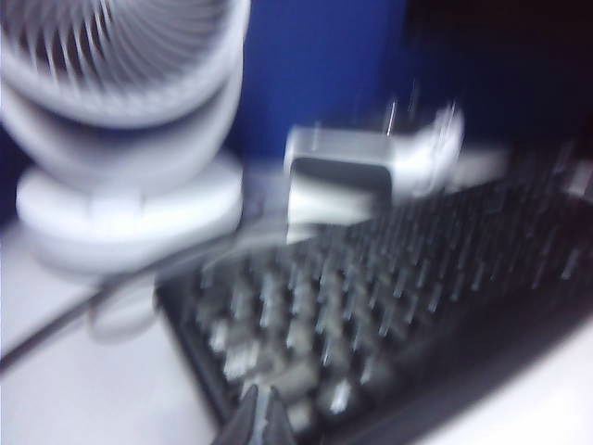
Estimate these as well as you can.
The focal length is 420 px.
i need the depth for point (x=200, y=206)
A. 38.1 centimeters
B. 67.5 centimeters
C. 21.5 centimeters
A
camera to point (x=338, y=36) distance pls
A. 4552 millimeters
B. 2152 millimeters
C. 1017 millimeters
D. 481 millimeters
D
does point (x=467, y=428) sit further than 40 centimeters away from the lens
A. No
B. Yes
A
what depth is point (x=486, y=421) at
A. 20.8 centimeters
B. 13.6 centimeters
A
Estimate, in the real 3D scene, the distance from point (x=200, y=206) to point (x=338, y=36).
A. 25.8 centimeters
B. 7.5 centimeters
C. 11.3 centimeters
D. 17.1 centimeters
A
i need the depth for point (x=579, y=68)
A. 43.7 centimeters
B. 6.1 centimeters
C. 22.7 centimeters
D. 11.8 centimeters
A
